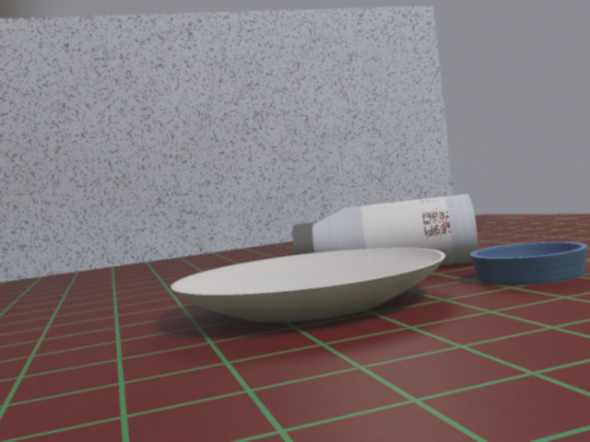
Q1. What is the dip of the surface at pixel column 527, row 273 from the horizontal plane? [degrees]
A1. 77

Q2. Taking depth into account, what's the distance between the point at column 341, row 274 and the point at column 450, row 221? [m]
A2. 0.08

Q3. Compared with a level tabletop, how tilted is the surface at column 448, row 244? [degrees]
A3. 72

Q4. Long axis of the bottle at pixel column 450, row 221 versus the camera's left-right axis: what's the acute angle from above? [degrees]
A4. 7

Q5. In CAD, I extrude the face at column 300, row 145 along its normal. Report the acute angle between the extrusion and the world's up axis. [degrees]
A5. 90

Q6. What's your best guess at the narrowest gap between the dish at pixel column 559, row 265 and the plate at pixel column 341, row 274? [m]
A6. 0.02

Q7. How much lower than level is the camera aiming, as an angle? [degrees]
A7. 3

